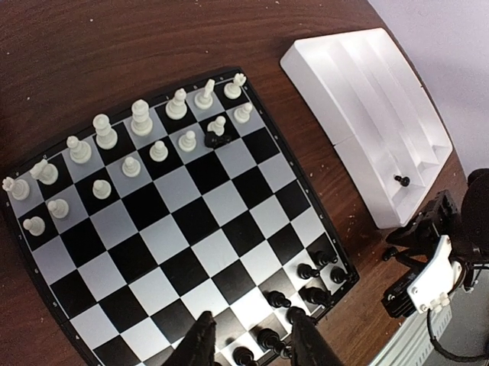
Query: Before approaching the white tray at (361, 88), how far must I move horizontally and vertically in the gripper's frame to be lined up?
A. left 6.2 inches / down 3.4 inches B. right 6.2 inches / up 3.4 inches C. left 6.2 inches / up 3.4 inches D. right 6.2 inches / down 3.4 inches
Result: B
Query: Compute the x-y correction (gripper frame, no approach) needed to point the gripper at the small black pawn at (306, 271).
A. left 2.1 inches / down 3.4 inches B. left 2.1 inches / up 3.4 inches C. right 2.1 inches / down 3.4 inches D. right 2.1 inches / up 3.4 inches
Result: C
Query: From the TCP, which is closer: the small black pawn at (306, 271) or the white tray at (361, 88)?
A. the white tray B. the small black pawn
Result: B
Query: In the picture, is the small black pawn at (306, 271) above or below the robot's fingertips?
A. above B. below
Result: A
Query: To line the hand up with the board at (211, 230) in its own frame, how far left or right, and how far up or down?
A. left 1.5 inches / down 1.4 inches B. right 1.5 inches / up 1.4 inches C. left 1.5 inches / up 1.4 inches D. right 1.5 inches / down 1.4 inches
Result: A
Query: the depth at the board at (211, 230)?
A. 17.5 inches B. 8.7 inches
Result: B
